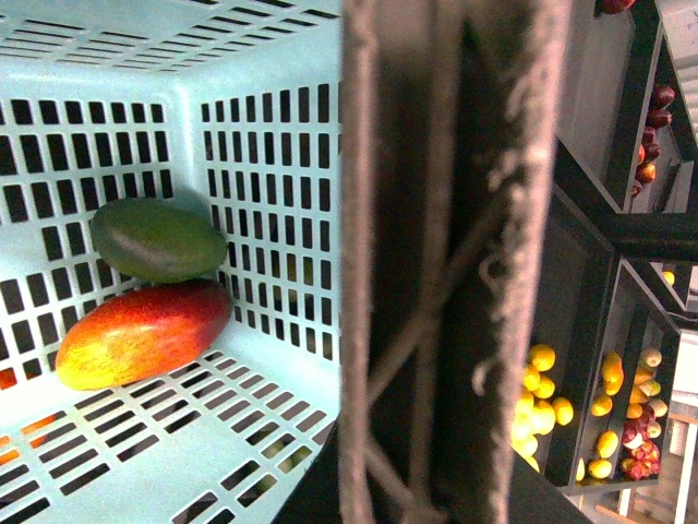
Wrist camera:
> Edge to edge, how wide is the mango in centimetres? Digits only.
5.6
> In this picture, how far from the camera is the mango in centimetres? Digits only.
26.3
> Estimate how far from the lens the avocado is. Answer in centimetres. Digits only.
26.2
